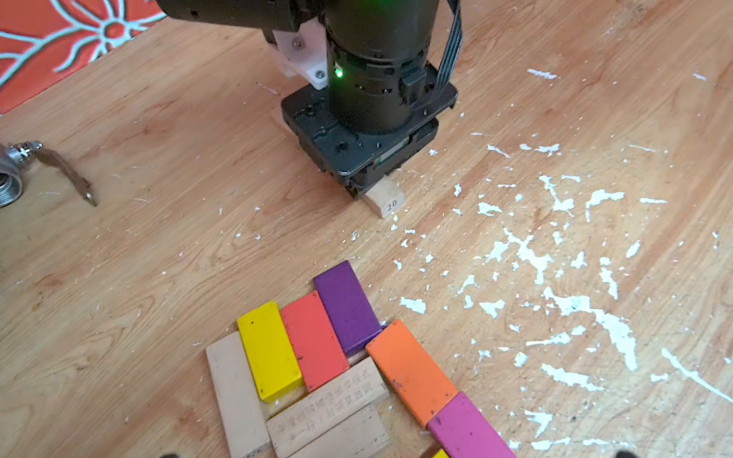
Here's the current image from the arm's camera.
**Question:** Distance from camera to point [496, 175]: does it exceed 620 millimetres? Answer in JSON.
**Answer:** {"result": false}

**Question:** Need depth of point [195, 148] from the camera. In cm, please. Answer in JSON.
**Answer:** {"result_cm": 42.1}

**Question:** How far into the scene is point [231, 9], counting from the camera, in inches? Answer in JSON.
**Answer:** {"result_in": 8.0}

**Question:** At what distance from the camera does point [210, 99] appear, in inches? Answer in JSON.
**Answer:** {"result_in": 17.9}

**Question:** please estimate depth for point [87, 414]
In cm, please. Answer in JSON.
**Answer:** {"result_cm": 30.5}

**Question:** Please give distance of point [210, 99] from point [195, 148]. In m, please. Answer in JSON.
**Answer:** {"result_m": 0.062}

